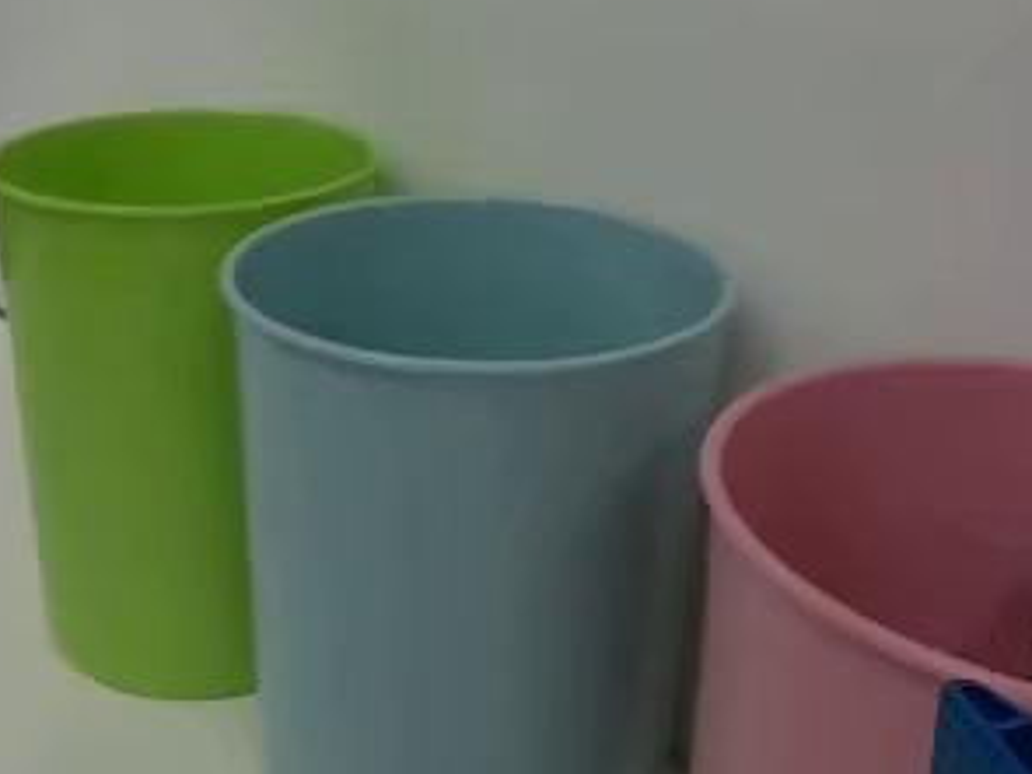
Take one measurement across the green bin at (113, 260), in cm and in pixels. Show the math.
Physical size ≈ 26.7 cm
Opposite edges: (181, 113), (181, 695)
Size in the image = 695 - 113 = 582 px
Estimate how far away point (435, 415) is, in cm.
38.1
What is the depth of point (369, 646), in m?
0.423
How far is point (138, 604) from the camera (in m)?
0.576
